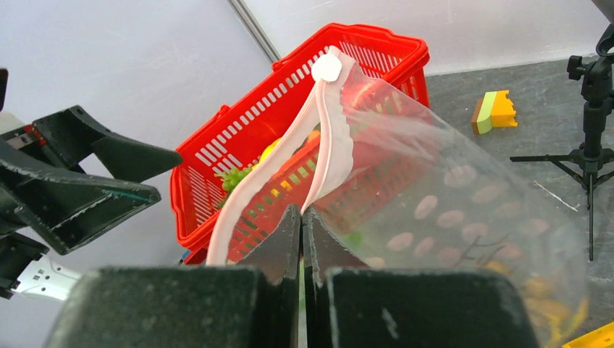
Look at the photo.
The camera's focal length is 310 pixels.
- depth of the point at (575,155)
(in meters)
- Around 0.40 meters.
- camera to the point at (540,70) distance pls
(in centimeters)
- About 60 centimeters.
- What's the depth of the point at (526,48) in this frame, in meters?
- The point at (526,48) sits about 0.63 meters away.
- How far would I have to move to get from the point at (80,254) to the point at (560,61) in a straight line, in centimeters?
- It's about 110 centimeters.
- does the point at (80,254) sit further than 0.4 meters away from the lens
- Yes
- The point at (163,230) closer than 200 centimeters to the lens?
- Yes
